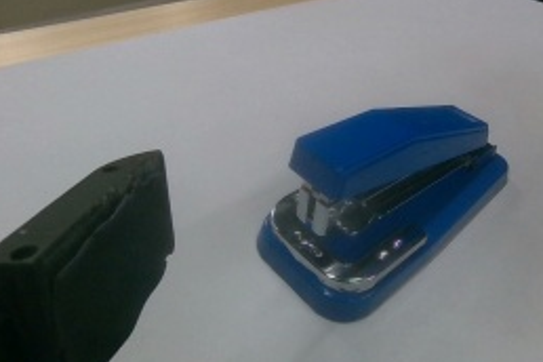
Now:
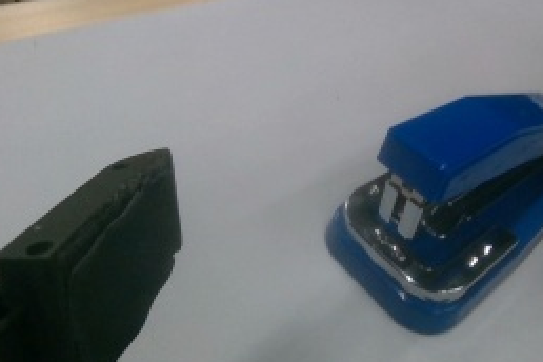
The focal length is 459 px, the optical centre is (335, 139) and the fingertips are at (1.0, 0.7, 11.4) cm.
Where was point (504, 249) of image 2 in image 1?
[413, 244]
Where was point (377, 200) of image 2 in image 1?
[296, 205]
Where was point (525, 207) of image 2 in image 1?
[437, 207]
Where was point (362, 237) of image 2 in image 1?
[286, 239]
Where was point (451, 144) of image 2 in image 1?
[350, 149]
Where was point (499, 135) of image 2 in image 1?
[397, 141]
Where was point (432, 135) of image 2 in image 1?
[335, 142]
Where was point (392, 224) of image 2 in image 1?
[308, 224]
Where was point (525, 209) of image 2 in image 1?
[437, 209]
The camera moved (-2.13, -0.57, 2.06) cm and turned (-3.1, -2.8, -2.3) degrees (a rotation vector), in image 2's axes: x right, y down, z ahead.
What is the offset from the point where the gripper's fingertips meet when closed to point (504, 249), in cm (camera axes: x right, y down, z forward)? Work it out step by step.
In image 1: (413, 244)
Lens distortion: small
Corrected for the turn = (413, 244) rotated by (3.1, 2.8, 2.3) degrees = (432, 222)
Parallax in x = 432 - 504 = -72 px
Pixels from centre = 432 - 335 = 97 px
Depth = (focal length * move right - pixels from centre * move ahead) / parallax = (459 * (-2.13) - 97 * 2.06) / (-72) = (-977.67 - 199.82) / (-72) = -1177.49 / (-72) = 16.4 cm
Right of the camera = (x - centre x) * depth / focal length = (504 - 335) * 16.4 / 459 = 6.0 cm
Down from the camera = (y - centre y) * depth / focal length = (249 - 139) * 16.4 / 459 = 3.9 cm
From the fingertips = (right, down, depth) - fingertips = (6.0, 3.9, 16.4) - (1.0, 0.7, 11.4) = (5.0, 3.2, 5.0) cm
Between the fingers? no
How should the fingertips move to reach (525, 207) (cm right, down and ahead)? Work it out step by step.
In image 1: (437, 207)
Lens distortion: small
Corrected for the turn = (437, 207) rotated by (3.1, 2.8, 2.3) degrees = (458, 187)
Parallax in x = 458 - 525 = -67 px
Pixels from centre = 458 - 335 = 123 px
Depth = (focal length * move right - pixels from centre * move ahead) / parallax = (459 * (-2.13) - 123 * 2.06) / (-67) = (-977.67 - 253.38) / (-67) = -1231.05 / (-67) = 18.4 cm
Right of the camera = (x - centre x) * depth / focal length = (525 - 335) * 18.4 / 459 = 7.6 cm
Down from the camera = (y - centre y) * depth / focal length = (207 - 139) * 18.4 / 459 = 2.7 cm
From the fingertips = (right, down, depth) - fingertips = (7.6, 2.7, 18.4) - (1.0, 0.7, 11.4) = (6.6, 2.0, 7.0) cm
Between the fingers? no
